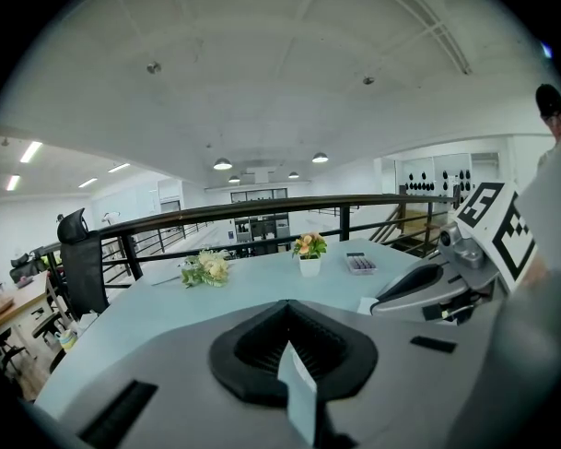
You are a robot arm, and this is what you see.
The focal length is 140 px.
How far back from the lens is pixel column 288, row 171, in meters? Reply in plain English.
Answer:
Relative to the camera, pixel column 288, row 171 sits at a depth of 6.38 m.
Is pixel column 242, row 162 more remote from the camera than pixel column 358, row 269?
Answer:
Yes.
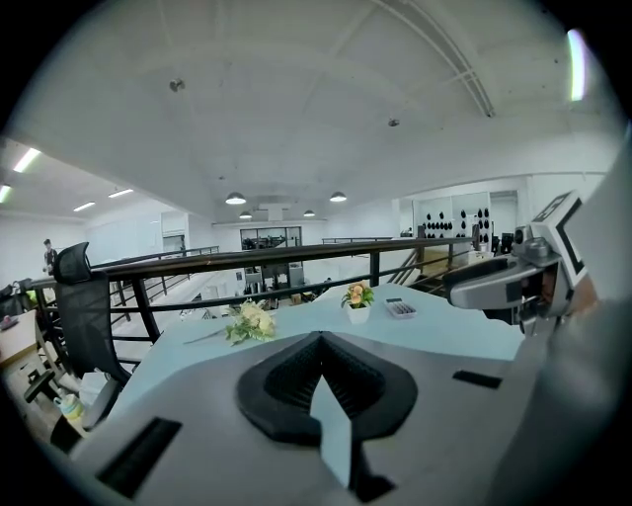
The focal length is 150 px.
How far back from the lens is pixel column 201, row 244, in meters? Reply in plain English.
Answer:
Relative to the camera, pixel column 201, row 244 sits at a depth of 4.57 m.
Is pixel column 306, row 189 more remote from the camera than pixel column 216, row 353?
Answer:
Yes.
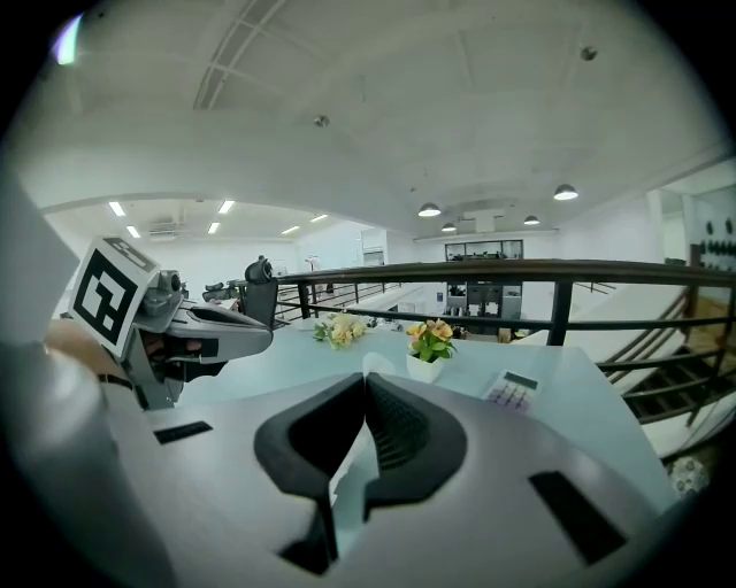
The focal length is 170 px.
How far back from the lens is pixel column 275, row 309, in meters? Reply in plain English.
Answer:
Relative to the camera, pixel column 275, row 309 sits at a depth of 1.10 m.
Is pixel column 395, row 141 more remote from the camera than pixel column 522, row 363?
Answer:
Yes.
